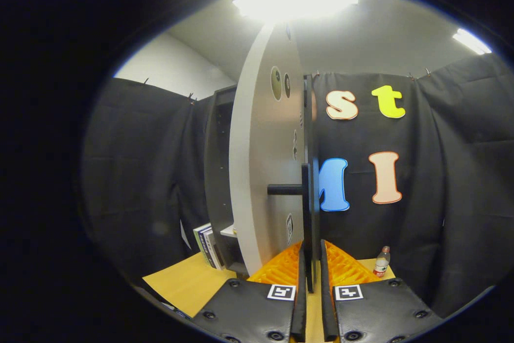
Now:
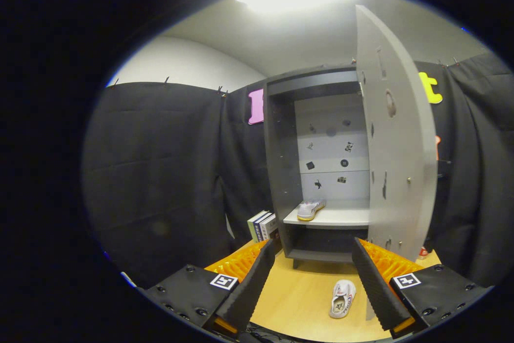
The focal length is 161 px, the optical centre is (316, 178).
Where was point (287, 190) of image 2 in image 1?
[225, 203]
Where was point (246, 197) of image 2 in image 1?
[197, 207]
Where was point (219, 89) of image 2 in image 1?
[190, 95]
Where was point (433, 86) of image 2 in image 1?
[397, 99]
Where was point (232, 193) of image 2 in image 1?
[187, 201]
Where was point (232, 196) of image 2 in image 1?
[186, 205]
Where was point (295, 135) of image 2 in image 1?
hidden
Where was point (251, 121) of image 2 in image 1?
hidden
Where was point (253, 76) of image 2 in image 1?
[225, 84]
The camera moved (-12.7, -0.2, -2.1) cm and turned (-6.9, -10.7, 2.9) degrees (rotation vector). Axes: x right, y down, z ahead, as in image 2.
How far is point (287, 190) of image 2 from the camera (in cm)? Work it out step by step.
Same point in image 1: (225, 203)
Lens distortion: too large to triangulate
Depth by eye ≈ 66.8 cm
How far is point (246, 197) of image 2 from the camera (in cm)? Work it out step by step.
Same point in image 1: (197, 207)
Lens distortion: too large to triangulate
Depth by eye ≈ 104.7 cm
